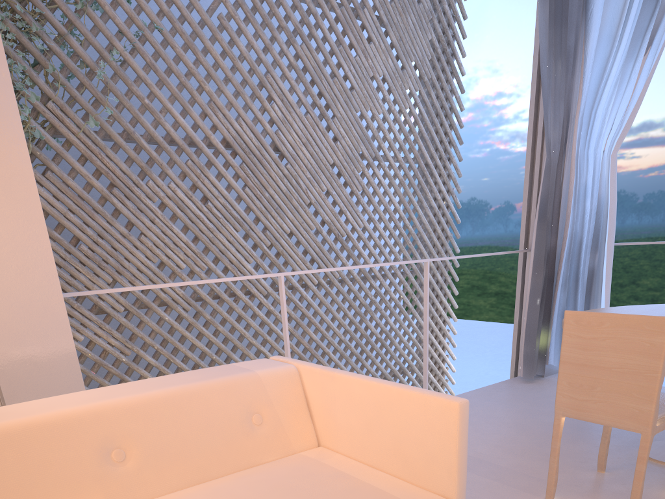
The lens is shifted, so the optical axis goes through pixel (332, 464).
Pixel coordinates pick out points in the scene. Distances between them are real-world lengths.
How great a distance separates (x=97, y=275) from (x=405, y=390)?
236 centimetres

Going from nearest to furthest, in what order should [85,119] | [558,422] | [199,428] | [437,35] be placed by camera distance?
[199,428] → [558,422] → [85,119] → [437,35]

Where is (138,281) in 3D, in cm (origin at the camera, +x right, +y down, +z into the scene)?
(-98, -93, 271)

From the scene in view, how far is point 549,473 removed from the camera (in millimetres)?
1166

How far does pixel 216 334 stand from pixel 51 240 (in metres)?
0.98

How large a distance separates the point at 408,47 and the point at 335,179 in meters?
1.08

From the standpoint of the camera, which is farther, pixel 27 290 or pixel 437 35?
pixel 437 35

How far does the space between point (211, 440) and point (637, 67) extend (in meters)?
1.82

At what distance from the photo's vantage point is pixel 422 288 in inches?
171

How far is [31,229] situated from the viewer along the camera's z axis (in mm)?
992

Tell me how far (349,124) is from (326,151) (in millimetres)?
258

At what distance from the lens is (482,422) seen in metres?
1.70

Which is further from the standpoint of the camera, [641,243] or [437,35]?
[437,35]

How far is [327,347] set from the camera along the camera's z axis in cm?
378

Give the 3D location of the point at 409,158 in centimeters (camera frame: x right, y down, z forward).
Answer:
(55, -218, 381)

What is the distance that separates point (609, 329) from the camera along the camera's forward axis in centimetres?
98

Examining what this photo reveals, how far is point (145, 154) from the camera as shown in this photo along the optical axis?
3.75 meters

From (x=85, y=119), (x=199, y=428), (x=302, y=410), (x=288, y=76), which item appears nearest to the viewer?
(x=199, y=428)

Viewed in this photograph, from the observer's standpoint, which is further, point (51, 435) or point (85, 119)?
point (85, 119)

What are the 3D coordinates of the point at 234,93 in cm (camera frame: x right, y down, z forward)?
(-53, -199, 288)

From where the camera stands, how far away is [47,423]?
0.76 metres

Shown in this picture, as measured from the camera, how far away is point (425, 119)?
3.83m

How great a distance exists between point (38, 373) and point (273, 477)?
0.57m
